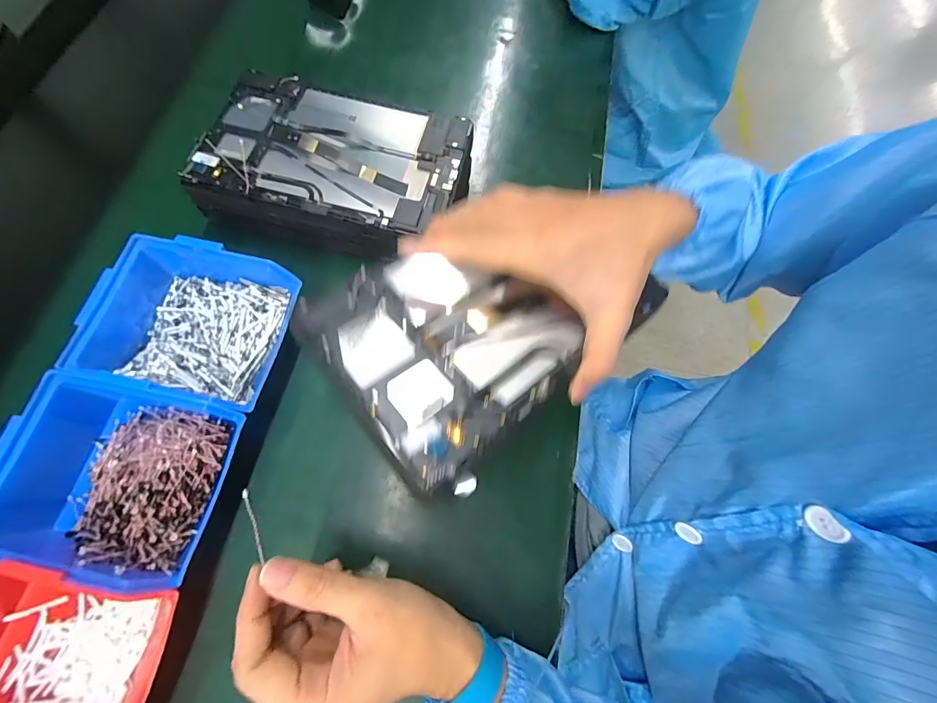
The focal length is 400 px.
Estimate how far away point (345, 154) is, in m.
0.372
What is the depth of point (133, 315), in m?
0.304
